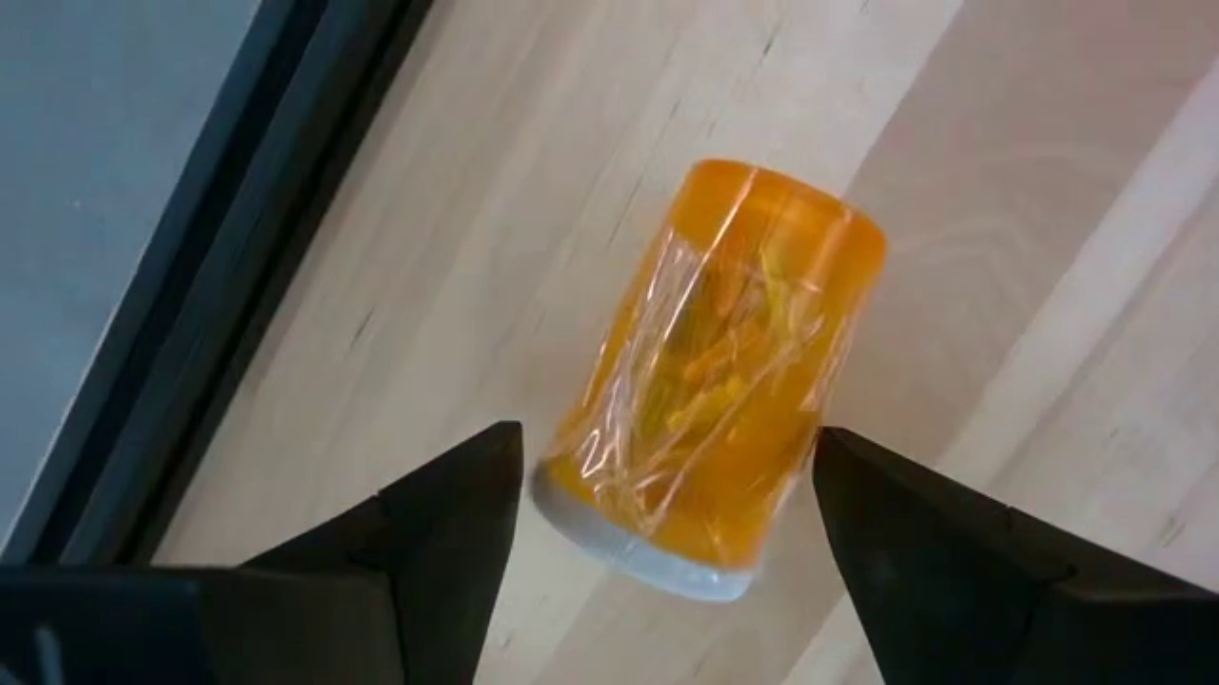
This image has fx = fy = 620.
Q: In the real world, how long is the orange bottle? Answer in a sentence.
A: Measured end to end, the orange bottle is approximately 6.9 cm.
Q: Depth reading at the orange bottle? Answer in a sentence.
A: In camera coordinates, the orange bottle has a depth of 9.9 cm.
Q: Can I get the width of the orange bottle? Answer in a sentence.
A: Edge to edge, the orange bottle spans 3.9 cm.
